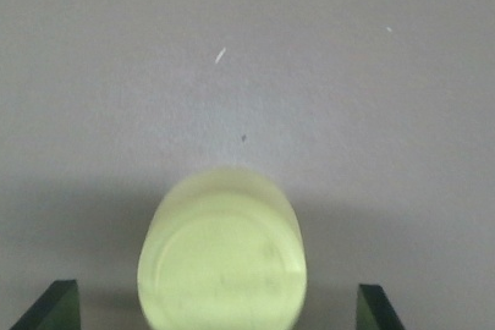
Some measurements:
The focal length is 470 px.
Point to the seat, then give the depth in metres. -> I can't find the seat in this picture.
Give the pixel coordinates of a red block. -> I'd need a view that shows the red block, and this one doesn't.
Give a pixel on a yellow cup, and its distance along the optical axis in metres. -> (223, 264), 0.151 m
